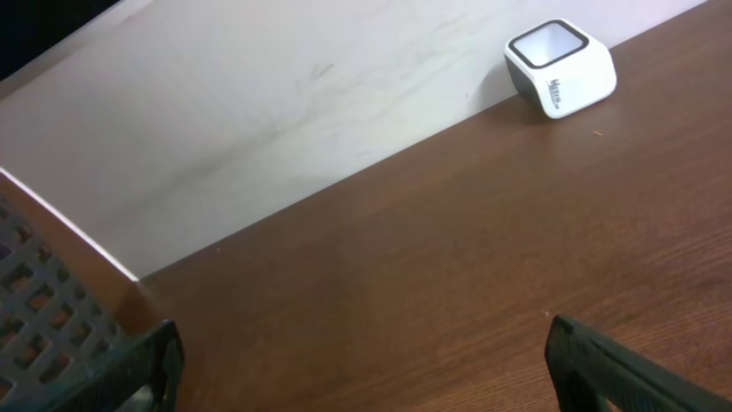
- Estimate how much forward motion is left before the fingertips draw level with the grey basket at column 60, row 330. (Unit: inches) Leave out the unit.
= 6.2
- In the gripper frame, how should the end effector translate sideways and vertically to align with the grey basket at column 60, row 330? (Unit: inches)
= 10.0 to the left, 6.0 down
